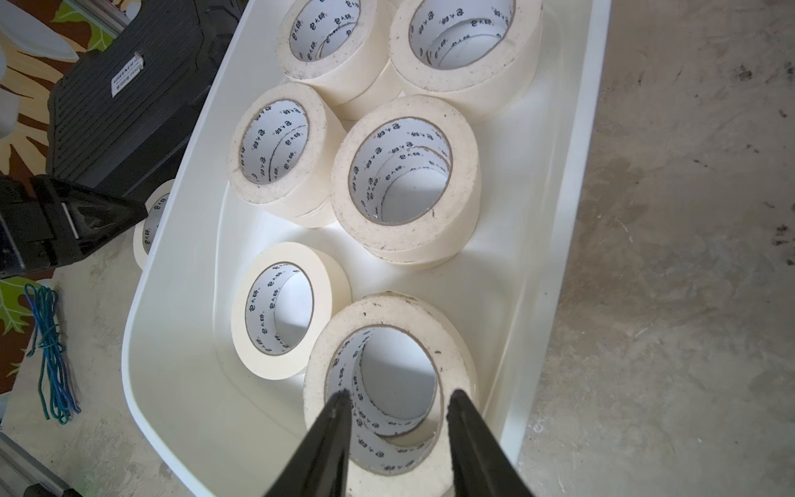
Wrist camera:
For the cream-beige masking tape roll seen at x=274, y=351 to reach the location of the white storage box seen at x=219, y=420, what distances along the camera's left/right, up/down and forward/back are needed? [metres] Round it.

left by 0.04, down by 0.05 and back by 0.02

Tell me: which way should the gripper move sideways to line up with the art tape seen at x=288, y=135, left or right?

left

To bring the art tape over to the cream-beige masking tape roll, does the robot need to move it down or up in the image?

down

